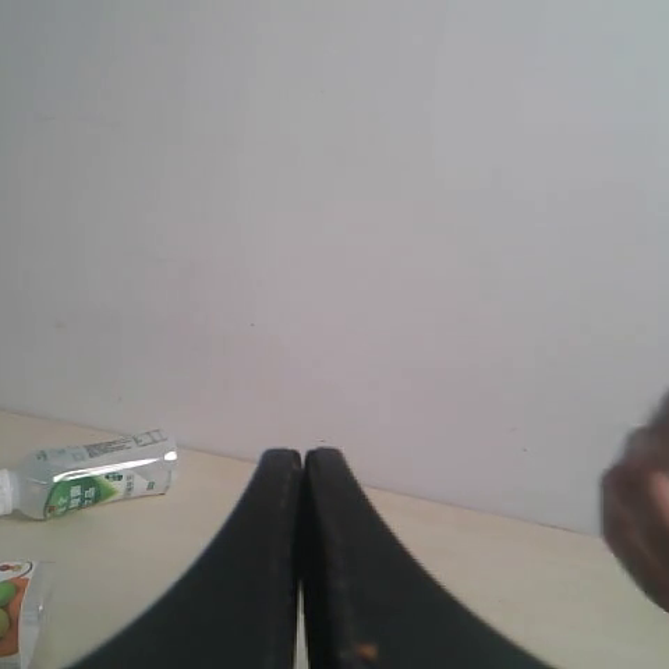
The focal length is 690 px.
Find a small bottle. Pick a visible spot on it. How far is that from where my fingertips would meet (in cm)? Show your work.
Where the fingertips would meet: pixel (295, 489), depth: about 12.0 cm
Small bottle: pixel (57, 481), depth: about 62.6 cm
Ahead = object depth - fingertip depth = 62.6 - 12.0 = 50.6 cm
Right of the fingertips: about -21.8 cm
Down from the fingertips: about 12.6 cm
Distance = sqrt(ahead^2 + right^2 + down^2) = sqrt(50.6^2 + (-21.8)^2 + 12.6^2) = 56.5 cm
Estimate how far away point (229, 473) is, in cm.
75.6
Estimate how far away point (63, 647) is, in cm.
50.1
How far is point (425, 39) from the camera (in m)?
0.62
